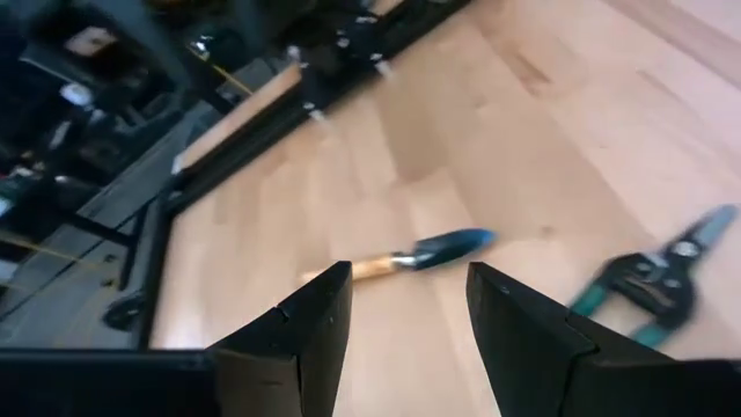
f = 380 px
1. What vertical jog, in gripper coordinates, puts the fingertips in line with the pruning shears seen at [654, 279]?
down by 5.3 centimeters
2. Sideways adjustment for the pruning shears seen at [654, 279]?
right by 14.9 centimeters
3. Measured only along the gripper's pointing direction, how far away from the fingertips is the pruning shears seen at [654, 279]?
~8.9 centimeters
